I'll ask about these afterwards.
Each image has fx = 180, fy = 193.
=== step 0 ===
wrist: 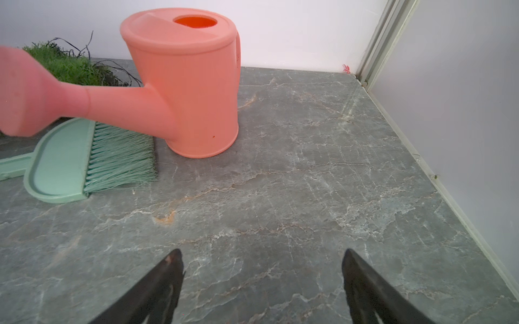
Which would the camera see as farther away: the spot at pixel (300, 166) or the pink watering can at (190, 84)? the spot at pixel (300, 166)
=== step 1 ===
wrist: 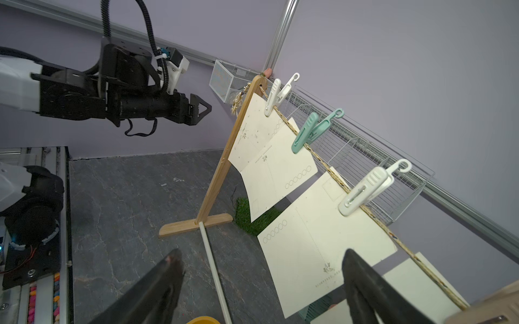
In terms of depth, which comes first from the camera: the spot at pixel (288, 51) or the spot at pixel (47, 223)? the spot at pixel (47, 223)
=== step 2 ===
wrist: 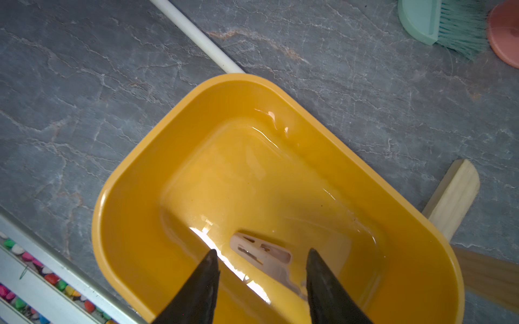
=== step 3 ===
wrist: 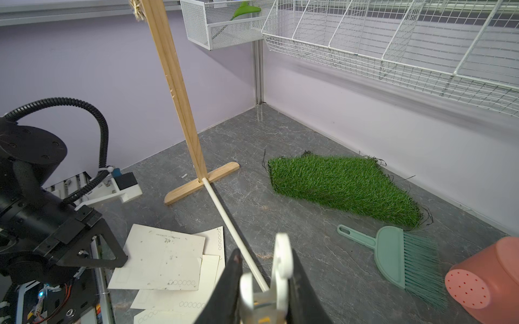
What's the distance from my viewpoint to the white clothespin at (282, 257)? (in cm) around 7.9 cm
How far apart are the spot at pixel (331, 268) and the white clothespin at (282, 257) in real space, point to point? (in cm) around 36.0 cm
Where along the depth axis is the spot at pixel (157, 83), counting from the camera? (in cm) around 59.3 cm
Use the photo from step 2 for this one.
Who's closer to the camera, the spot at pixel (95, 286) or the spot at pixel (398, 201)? the spot at pixel (398, 201)
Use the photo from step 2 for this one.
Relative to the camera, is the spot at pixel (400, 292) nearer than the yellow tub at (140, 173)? nope
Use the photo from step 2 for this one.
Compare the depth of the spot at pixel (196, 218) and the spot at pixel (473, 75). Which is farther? the spot at pixel (473, 75)
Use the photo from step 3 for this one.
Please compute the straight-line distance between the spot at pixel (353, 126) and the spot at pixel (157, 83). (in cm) around 66.2 cm
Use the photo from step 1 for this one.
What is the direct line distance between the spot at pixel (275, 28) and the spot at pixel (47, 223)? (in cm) around 95.4 cm
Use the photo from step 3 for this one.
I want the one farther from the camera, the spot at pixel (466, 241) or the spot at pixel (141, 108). the spot at pixel (141, 108)
